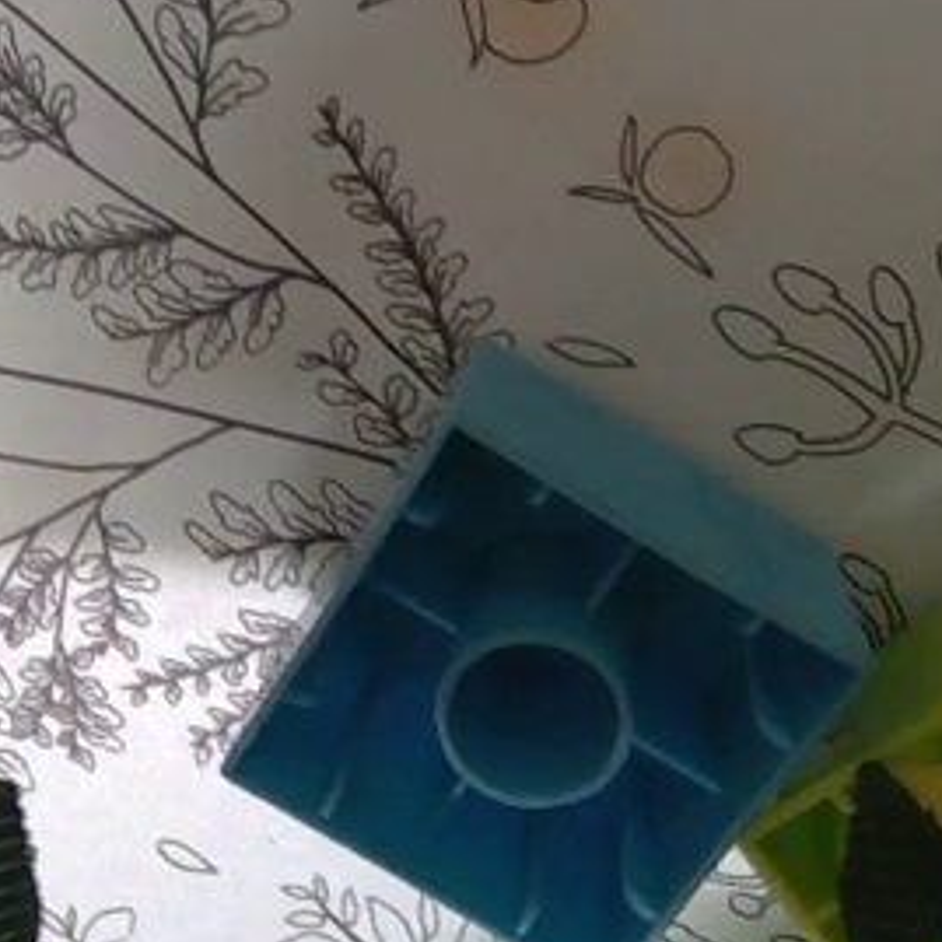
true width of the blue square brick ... 3 cm
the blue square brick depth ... 10 cm
